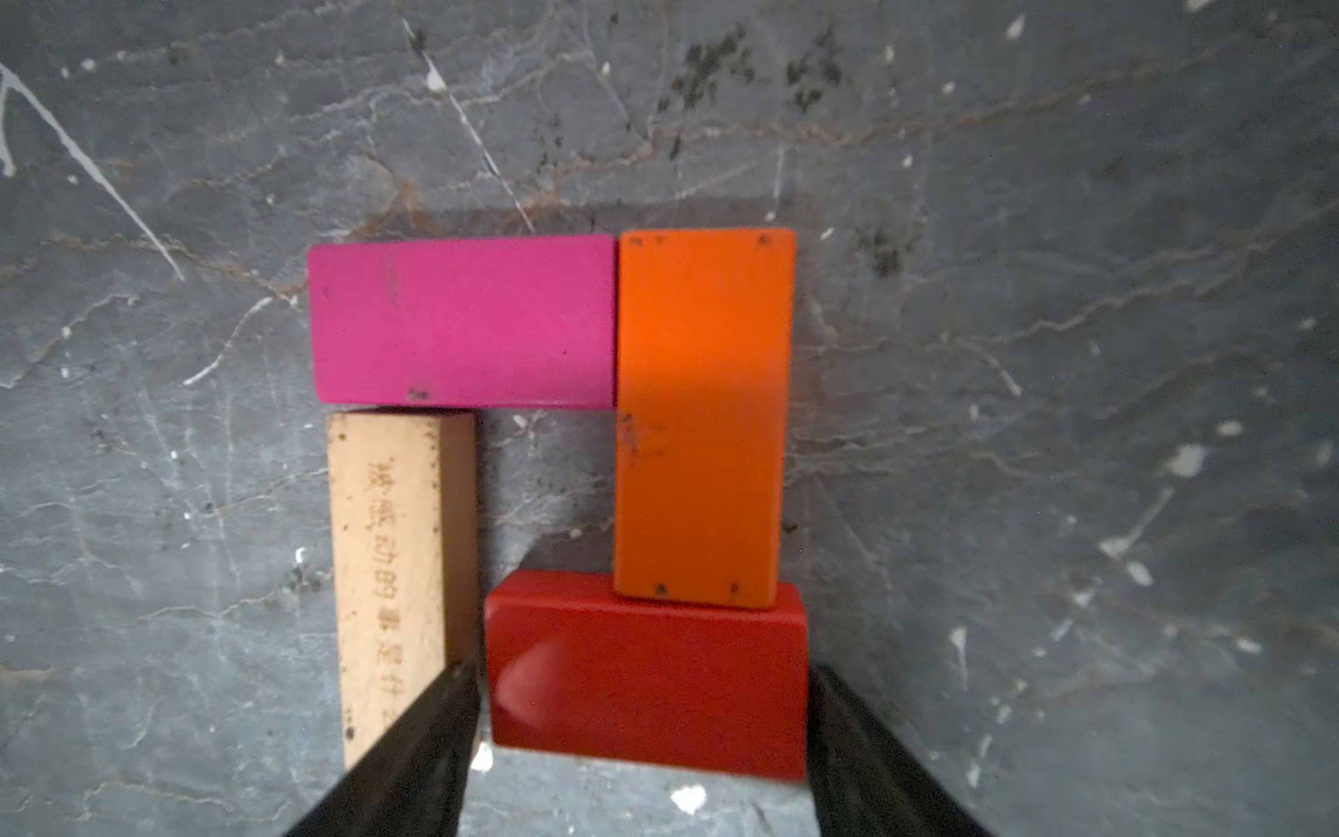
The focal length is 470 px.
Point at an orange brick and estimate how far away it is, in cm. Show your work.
Location: (703, 413)
Endpoints: (617, 416), (786, 419)
Size in the image = sqrt((786 - 617)**2 + (419 - 416)**2) = 169 px
True size ~ 2.9 cm
Depth = focal length * true size / size in the image = 470 * 2.9 / 169 = 8.1 cm
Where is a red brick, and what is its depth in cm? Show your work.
Location: (646, 674)
Endpoints: (488, 667), (808, 683)
Size in the image = sqrt((808 - 488)**2 + (683 - 667)**2) = 320 px
True size ~ 6.0 cm
Depth = focal length * true size / size in the image = 470 * 6.0 / 320 = 8.8 cm
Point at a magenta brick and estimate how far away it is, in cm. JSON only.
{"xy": [464, 323], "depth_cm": 8.5}
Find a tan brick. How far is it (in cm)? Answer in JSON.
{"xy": [395, 566], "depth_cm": 9.4}
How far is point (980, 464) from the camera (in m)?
0.087
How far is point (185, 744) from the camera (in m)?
0.127
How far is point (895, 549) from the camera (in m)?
0.091
